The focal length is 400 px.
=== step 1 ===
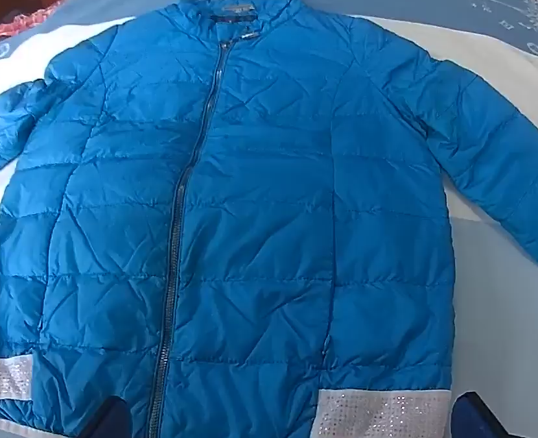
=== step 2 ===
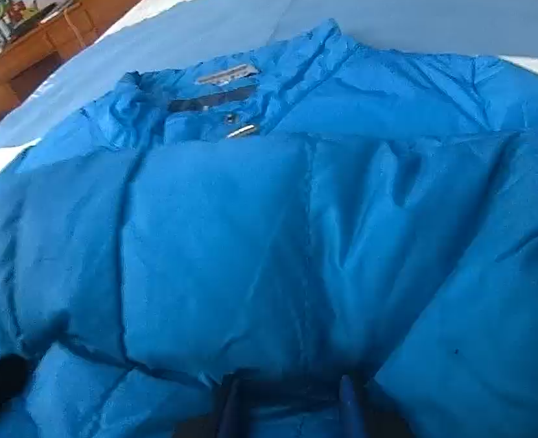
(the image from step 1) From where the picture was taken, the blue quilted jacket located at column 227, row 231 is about 30.9 cm away.
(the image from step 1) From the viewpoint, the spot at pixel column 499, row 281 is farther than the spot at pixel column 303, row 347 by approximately 4.0 cm.
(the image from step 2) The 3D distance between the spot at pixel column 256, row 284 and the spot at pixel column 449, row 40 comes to 24.7 cm.
